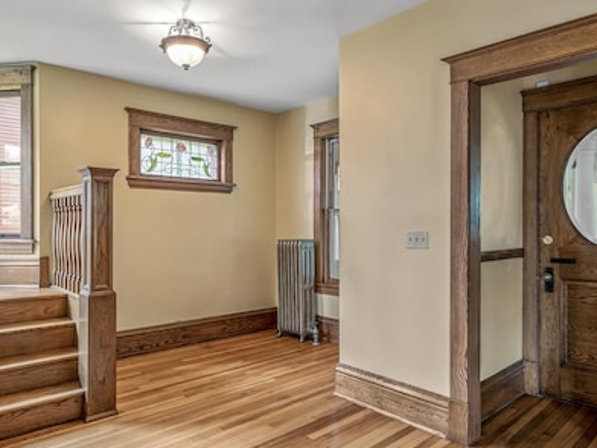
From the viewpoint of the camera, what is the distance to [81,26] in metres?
3.20

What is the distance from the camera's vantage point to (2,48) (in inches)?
141

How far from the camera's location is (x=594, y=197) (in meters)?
3.22

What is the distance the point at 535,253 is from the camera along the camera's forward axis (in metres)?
3.48

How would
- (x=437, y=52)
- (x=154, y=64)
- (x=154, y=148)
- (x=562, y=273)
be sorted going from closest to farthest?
(x=437, y=52)
(x=562, y=273)
(x=154, y=64)
(x=154, y=148)

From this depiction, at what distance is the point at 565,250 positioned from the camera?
3348 millimetres

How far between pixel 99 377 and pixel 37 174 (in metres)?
2.04

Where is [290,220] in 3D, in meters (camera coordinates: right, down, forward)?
(-0.12, -0.04, 5.63)

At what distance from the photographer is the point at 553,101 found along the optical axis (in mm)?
3327

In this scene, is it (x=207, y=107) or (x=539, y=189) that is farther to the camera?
(x=207, y=107)

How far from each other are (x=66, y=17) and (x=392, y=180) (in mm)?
2504

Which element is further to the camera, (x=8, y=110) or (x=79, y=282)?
(x=8, y=110)

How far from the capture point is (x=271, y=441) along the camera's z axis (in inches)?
106

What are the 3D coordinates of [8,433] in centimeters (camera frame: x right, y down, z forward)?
(-178, 128, 267)

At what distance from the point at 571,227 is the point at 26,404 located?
12.6 feet

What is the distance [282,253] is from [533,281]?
8.69 ft

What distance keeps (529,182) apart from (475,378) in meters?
1.59

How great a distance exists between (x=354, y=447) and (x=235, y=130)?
3.81 m

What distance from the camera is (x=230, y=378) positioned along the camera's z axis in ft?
12.4

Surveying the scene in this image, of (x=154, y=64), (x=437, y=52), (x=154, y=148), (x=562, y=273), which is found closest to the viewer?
(x=437, y=52)

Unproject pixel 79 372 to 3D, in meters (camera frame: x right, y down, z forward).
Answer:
(-1.54, 1.05, 3.10)

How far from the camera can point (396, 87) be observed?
3058 millimetres

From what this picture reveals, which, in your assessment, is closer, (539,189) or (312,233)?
(539,189)
